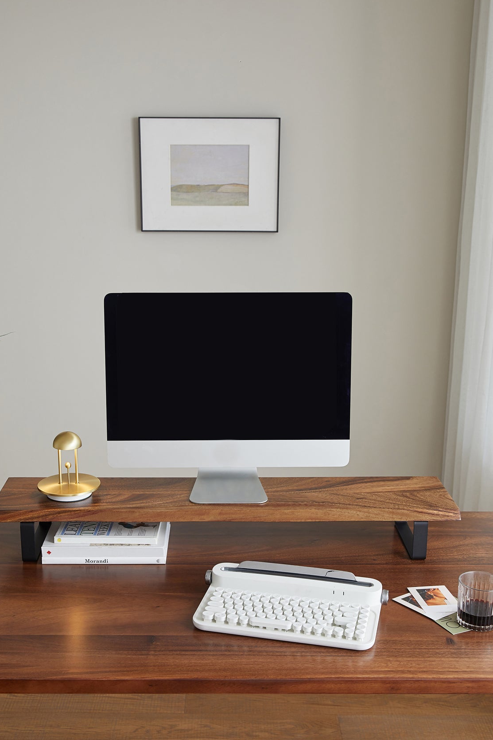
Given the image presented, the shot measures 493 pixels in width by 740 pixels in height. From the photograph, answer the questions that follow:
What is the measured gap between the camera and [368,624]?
1.40m

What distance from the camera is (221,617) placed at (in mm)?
1408

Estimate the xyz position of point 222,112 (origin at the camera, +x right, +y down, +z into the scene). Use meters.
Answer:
(-0.09, -1.00, 3.02)

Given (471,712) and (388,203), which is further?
(388,203)

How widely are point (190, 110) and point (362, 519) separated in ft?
6.45

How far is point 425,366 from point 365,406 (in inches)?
11.7

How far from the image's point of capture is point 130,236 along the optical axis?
310 centimetres

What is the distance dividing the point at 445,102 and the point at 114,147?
1.29 m

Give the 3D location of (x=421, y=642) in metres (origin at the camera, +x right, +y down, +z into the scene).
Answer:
(0.31, 0.49, 1.37)

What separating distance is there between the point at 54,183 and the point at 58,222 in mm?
152

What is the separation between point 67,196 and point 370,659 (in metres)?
2.32

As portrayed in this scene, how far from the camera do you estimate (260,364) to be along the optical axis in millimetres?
1709

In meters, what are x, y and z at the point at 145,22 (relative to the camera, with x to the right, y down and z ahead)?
(-0.39, -1.32, 2.96)

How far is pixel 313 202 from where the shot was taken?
3.09 meters

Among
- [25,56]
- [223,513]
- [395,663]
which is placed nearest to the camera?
[395,663]

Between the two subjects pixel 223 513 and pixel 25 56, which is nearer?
pixel 223 513

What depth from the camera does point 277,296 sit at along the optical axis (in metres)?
1.70

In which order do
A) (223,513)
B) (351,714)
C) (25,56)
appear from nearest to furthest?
(223,513)
(351,714)
(25,56)

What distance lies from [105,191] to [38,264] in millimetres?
401

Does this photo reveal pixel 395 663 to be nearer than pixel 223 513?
Yes

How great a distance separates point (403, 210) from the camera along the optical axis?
309cm

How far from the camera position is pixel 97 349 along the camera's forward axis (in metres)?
3.18

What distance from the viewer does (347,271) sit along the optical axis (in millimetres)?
3142
